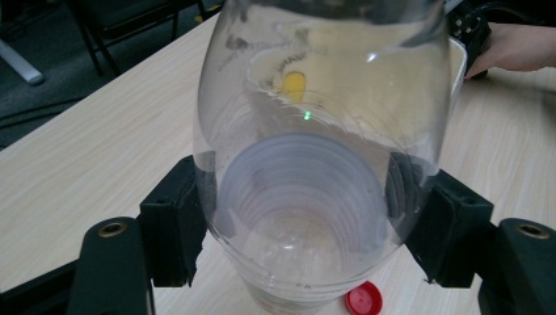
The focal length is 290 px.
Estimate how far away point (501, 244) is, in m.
0.064
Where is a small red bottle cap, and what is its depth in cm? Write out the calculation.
Position in the image: (363, 298)
Edge pixels: (345, 297), (380, 297)
Size in pixels = 380 - 345 = 35 px
Physical size: about 3.2 cm
Distance from the camera = focal length * physical size / size in pixels = 290 * 3.2 / 35 = 26.5 cm
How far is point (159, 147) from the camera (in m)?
0.369
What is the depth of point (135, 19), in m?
0.983
